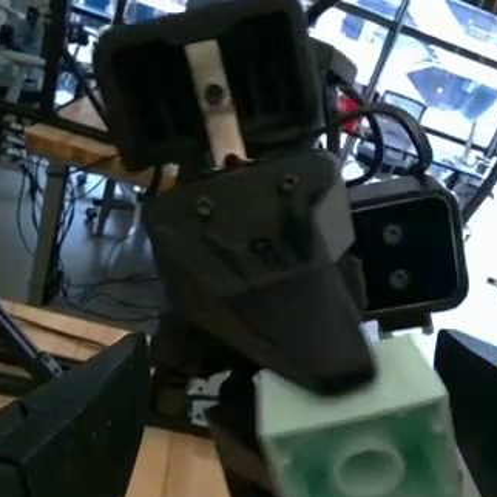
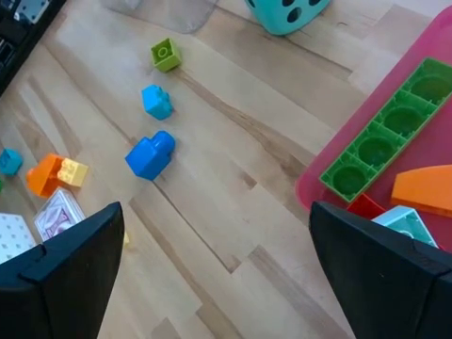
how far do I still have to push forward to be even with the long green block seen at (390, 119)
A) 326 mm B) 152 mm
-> B) 152 mm
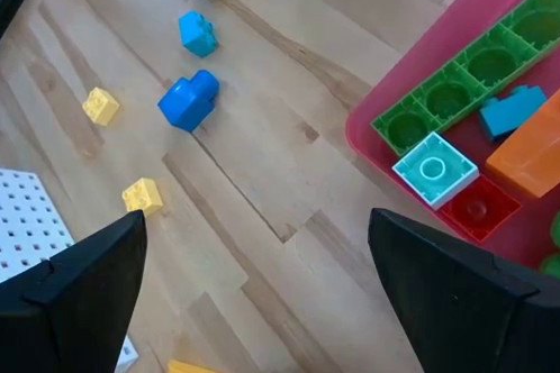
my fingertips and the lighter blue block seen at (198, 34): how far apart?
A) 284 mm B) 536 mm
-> A) 284 mm
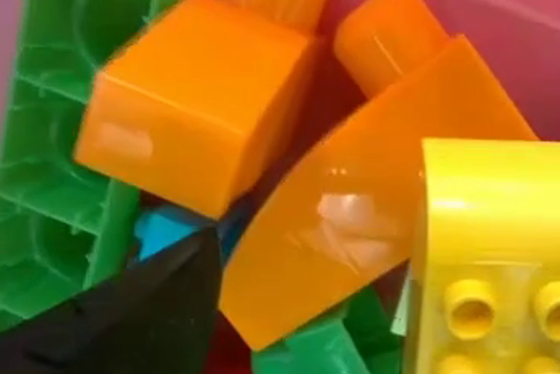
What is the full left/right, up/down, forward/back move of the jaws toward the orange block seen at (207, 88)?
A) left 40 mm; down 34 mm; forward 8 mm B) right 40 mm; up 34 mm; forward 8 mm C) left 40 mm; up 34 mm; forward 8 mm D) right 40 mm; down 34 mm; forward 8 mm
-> C) left 40 mm; up 34 mm; forward 8 mm
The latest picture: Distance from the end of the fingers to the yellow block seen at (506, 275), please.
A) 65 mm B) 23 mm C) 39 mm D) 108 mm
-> B) 23 mm
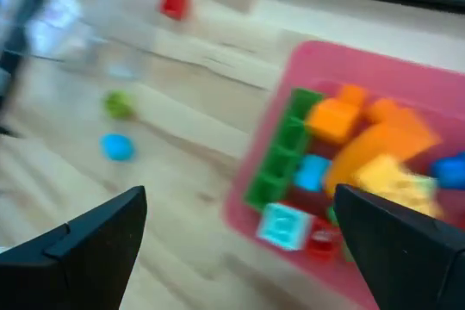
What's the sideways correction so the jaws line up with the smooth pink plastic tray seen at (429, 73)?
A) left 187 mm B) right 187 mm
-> B) right 187 mm
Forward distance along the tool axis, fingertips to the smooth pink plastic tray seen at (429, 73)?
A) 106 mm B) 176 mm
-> B) 176 mm
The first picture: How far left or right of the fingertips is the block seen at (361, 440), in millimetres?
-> Right 7 mm
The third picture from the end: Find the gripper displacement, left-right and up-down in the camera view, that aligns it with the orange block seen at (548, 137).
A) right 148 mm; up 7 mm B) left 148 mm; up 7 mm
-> A) right 148 mm; up 7 mm
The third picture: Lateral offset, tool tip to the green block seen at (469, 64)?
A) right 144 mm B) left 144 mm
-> A) right 144 mm
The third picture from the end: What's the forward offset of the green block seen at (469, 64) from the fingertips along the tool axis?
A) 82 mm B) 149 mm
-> B) 149 mm
